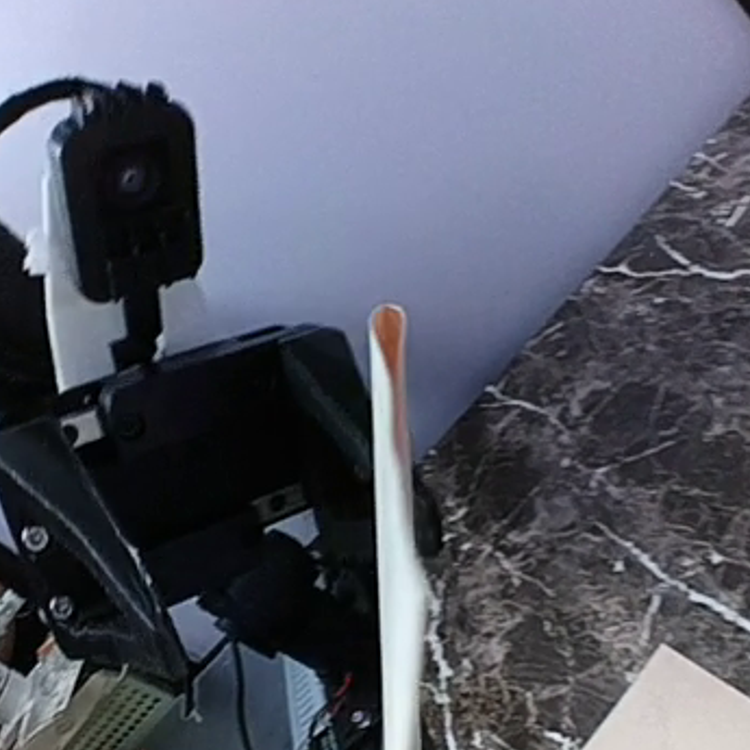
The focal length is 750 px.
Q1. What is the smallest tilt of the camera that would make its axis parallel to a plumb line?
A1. 70 deg

